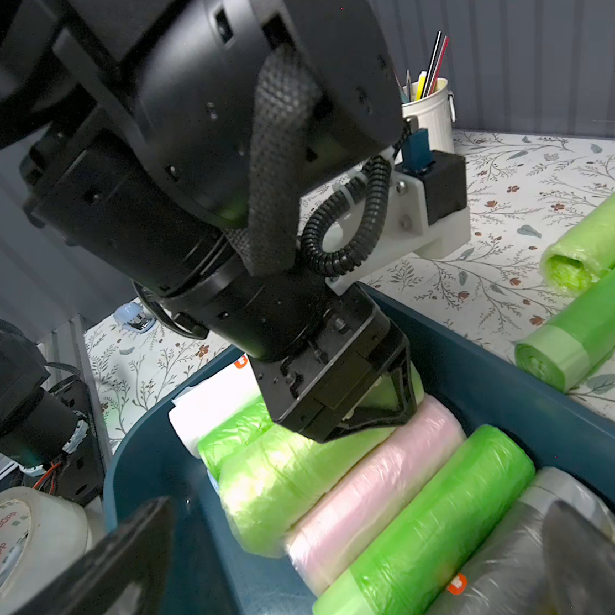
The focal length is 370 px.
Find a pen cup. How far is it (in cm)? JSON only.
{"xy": [434, 110], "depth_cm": 52.7}
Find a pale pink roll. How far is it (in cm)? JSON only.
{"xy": [352, 513], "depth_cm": 21.9}
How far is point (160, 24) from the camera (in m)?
0.084
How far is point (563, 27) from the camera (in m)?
0.515
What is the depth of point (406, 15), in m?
0.687
